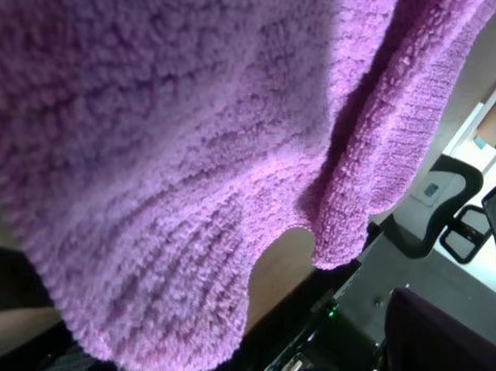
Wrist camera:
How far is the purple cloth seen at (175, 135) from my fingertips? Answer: 2.2 inches
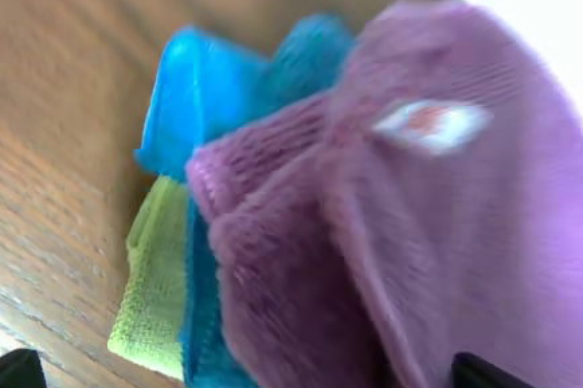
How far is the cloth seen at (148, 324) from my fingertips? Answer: 2.7 inches
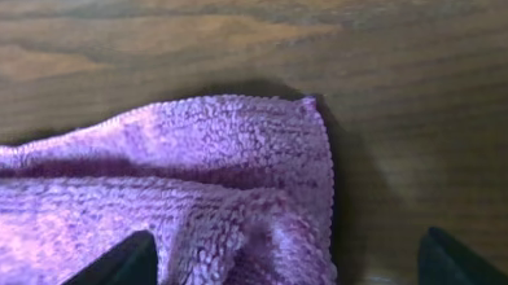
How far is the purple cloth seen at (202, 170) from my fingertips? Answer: 1.6 inches
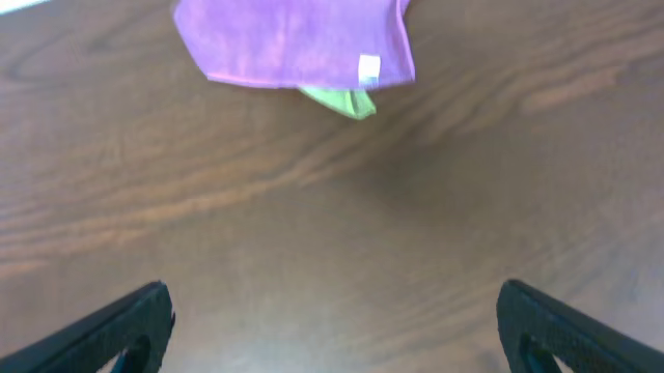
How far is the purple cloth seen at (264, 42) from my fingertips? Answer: 13.2 inches
